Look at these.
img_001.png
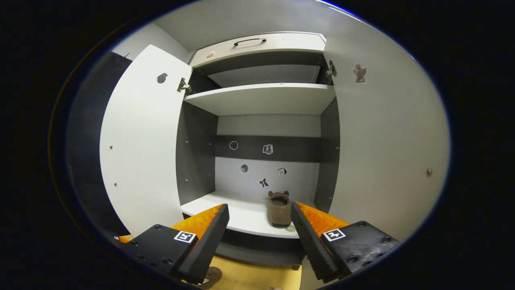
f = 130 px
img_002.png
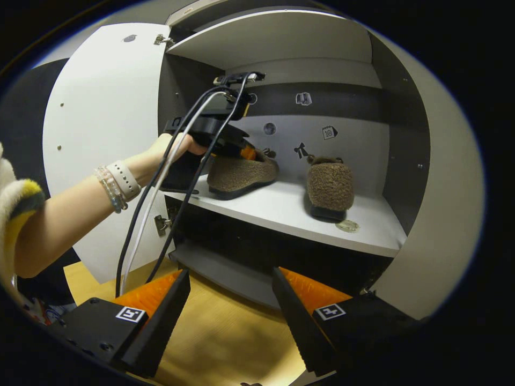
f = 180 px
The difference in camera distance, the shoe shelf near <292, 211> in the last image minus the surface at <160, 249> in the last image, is -96 mm.
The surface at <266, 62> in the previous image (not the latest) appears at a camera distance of 369 mm.
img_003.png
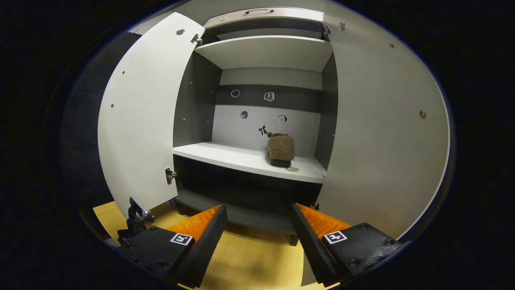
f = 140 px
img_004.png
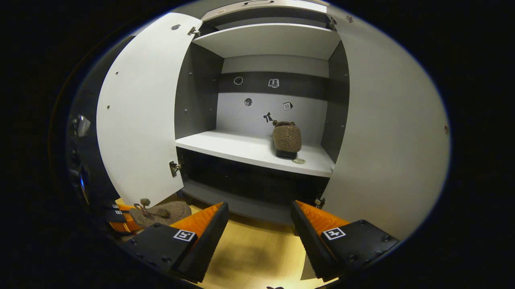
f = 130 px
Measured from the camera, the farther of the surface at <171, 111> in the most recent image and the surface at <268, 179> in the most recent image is the surface at <268, 179> in the most recent image.
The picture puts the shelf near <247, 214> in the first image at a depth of 405 mm.
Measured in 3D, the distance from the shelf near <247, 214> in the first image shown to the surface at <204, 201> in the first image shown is 200 mm.
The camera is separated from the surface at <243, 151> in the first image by 590 mm.
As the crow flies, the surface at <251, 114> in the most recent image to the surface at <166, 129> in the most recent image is 357 mm.
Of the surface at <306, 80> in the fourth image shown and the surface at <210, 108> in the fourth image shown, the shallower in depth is the surface at <306, 80> in the fourth image shown.
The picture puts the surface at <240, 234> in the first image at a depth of 473 mm.
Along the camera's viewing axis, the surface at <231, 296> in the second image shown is 393 mm out.
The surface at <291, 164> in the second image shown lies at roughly 486 mm from the camera.
